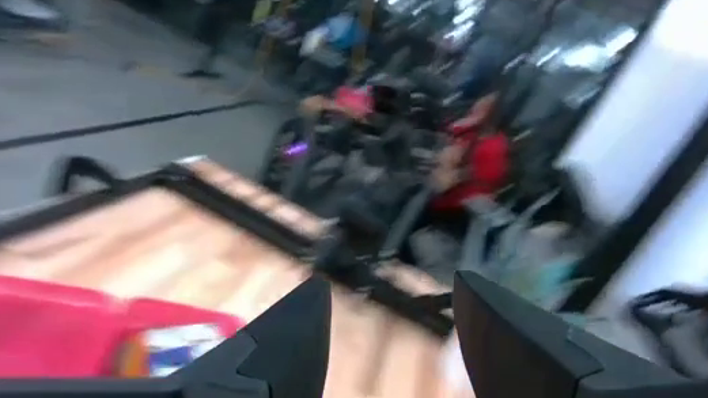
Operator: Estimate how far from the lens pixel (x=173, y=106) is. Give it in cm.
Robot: approximately 352.9 cm
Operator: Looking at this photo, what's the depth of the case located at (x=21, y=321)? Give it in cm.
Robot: approximately 42.9 cm
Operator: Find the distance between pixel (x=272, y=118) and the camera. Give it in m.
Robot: approximately 4.176 m
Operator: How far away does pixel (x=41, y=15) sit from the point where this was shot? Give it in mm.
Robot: approximately 3511 mm
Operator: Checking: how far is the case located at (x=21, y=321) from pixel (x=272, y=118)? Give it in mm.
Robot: approximately 3873 mm
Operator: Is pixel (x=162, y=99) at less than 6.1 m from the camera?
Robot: yes
